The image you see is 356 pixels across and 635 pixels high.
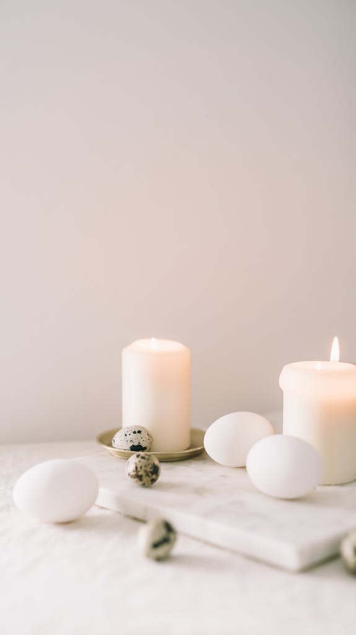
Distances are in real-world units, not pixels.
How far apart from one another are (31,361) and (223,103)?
22.0 inches

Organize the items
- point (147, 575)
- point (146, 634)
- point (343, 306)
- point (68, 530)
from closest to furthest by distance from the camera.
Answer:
point (146, 634) → point (147, 575) → point (68, 530) → point (343, 306)

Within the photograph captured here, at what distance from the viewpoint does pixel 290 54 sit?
3.61 ft

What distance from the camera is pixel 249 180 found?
109 centimetres

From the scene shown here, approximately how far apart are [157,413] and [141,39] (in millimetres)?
630

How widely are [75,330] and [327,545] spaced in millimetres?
590

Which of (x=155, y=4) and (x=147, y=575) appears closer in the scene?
(x=147, y=575)

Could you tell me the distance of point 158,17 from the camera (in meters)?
1.02

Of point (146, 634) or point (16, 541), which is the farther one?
point (16, 541)

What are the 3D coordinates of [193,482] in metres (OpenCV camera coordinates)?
(0.02, 0.19, 0.70)

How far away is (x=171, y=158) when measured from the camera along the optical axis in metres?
1.04

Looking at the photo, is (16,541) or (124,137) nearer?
(16,541)

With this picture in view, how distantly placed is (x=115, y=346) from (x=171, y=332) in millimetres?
103

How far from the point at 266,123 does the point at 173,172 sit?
206mm

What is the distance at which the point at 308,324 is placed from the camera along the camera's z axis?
1144 mm

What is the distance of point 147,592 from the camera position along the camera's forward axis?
479 millimetres

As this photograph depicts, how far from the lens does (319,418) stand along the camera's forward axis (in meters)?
0.69

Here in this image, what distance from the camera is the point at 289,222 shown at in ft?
3.68

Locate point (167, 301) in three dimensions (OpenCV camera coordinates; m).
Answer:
(-0.02, -0.03, 1.05)

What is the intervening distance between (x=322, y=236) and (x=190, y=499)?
2.21 ft

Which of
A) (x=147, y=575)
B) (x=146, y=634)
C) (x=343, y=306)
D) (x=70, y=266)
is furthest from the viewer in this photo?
(x=343, y=306)

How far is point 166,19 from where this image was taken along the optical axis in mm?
1025

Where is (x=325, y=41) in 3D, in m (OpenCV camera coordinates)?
(0.28, -0.52, 1.13)
